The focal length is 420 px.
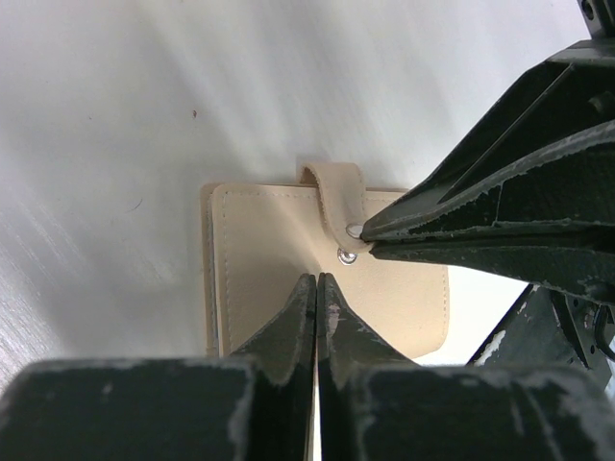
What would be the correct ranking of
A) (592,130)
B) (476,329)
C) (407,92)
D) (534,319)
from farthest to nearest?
1. (534,319)
2. (476,329)
3. (407,92)
4. (592,130)

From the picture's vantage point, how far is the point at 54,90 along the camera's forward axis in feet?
0.41

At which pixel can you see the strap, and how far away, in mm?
(336, 187), 162 mm

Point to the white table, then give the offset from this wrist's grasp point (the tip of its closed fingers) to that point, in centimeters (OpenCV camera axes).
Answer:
[54,115], offset (-7.9, -5.3, -2.4)

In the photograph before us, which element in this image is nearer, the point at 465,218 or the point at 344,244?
the point at 465,218

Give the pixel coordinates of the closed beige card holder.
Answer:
(260, 240)

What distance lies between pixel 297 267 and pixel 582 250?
95 millimetres

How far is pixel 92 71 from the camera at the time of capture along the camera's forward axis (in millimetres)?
131

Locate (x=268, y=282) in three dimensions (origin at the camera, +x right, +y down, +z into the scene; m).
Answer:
(-0.014, 0.019, 0.149)

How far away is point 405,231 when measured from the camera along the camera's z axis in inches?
4.96

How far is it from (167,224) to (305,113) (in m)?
0.07

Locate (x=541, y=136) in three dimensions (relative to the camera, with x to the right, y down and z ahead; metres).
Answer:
(0.063, -0.025, 0.109)

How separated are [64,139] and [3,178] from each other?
0.064 feet

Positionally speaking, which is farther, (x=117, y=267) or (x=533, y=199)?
(x=117, y=267)

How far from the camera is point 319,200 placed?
159mm

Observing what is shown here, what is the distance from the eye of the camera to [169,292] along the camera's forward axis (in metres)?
0.14

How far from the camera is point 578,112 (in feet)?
0.34

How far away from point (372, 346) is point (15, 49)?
0.13 m

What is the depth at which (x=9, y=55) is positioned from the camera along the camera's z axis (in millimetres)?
120

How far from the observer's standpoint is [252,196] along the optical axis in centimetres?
14.6
